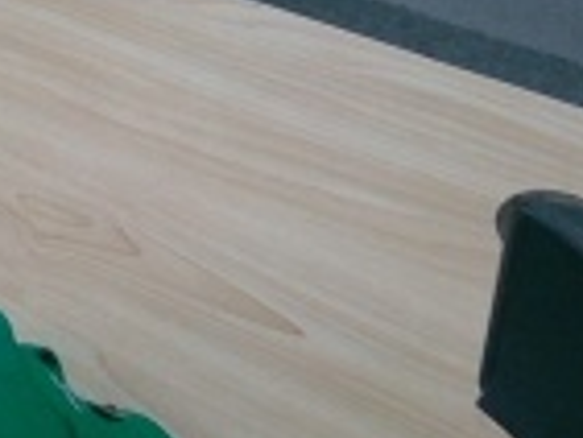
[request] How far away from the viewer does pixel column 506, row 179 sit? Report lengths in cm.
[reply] 41
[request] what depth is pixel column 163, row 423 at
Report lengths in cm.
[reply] 31
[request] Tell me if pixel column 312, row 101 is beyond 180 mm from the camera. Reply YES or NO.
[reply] YES.
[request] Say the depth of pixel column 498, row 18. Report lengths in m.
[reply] 1.52
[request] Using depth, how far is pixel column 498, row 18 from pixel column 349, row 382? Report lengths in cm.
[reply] 128
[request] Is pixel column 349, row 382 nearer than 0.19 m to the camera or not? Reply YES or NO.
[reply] NO.
